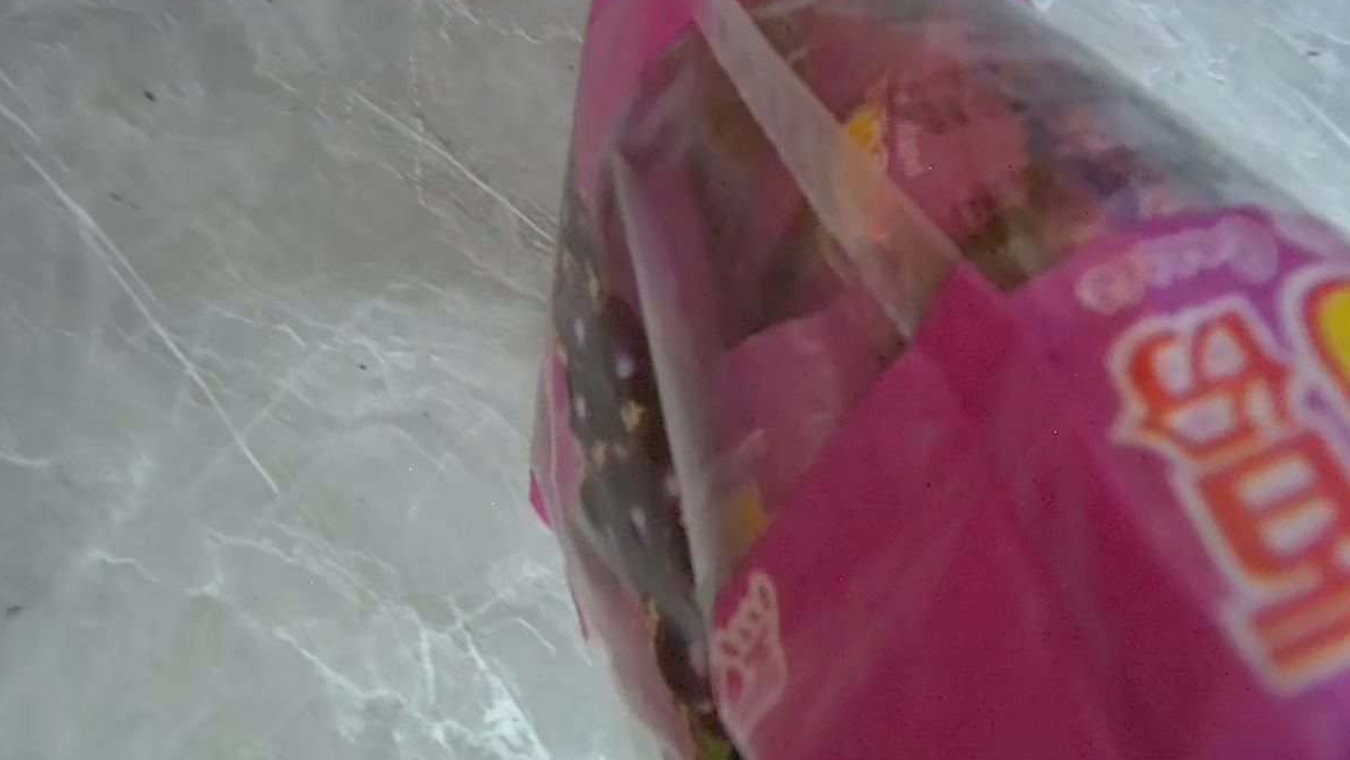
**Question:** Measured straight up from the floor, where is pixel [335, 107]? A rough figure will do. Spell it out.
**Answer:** Zero millimetres

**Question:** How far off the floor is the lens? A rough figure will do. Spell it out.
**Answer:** Two hundred twenty-four millimetres

